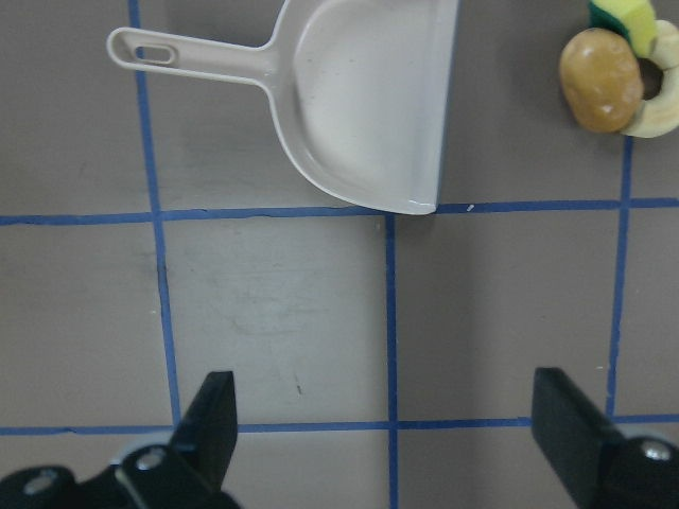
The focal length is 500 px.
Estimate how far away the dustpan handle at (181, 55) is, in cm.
38.5
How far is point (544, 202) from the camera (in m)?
0.503
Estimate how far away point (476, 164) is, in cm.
49.7
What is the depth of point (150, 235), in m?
0.509
